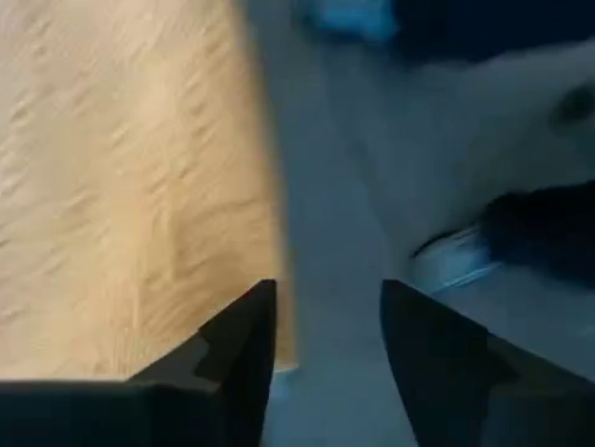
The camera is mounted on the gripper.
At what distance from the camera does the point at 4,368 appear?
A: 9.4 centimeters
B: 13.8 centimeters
B
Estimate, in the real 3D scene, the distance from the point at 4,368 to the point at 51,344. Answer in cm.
1.9 centimeters
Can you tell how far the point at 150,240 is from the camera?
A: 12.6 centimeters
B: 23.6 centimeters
A
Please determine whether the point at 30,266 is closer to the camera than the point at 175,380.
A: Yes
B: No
B
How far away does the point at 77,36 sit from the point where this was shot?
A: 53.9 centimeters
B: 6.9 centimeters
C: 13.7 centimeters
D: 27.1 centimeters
C
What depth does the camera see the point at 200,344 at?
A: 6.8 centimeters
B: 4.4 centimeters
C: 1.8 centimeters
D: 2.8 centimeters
A
